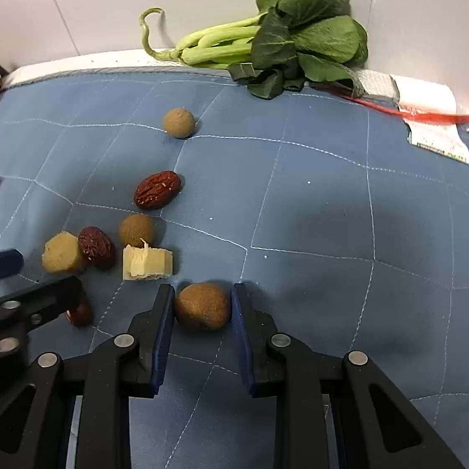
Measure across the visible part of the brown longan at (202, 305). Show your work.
Real span ≈ 2.3 cm
Endpoints: (202, 282), (202, 331)
Span in the image = 331 − 282 = 49 px
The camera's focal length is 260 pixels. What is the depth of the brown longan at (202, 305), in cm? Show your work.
Distance = focal length × real span / span in the image = 260 × 2.3 / 49 = 12.2 cm
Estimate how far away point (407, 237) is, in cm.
11.6
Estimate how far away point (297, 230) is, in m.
0.134
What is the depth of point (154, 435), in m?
0.094
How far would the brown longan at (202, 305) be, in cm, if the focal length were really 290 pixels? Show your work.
Distance = focal length × real span / span in the image = 290 × 2.3 / 49 = 13.6 cm
